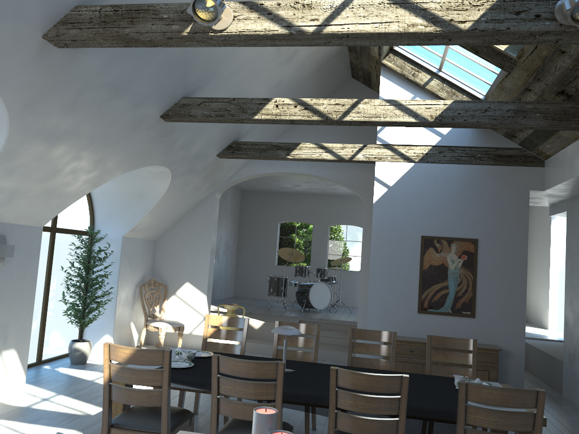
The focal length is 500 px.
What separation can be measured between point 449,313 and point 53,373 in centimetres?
515

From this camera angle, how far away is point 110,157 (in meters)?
5.57

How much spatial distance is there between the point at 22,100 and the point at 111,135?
1.26 metres

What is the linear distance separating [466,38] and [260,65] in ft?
10.9

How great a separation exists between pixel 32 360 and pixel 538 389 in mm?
6167

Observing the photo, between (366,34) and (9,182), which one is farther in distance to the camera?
(9,182)

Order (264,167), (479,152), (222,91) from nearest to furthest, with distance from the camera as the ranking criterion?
(222,91), (479,152), (264,167)

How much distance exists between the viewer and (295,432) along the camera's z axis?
15.7 ft

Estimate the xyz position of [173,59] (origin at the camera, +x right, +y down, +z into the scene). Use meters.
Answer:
(-1.12, -1.52, 4.85)

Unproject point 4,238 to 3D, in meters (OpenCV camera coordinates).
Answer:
(-2.98, 0.22, 5.24)

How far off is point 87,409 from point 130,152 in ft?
9.11

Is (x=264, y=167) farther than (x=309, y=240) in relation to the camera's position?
No

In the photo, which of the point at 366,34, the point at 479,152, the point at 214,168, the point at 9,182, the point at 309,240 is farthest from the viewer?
the point at 309,240

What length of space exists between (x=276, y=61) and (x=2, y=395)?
4.88m

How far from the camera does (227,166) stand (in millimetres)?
8138

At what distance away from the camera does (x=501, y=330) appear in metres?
6.54

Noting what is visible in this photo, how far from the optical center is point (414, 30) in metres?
3.13

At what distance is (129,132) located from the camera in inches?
212

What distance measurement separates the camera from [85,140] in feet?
16.4

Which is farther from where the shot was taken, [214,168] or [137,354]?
[214,168]

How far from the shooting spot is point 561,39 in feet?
10.2

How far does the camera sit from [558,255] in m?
11.0

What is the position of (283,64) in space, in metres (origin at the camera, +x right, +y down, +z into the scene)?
(-0.08, -1.96, 6.46)
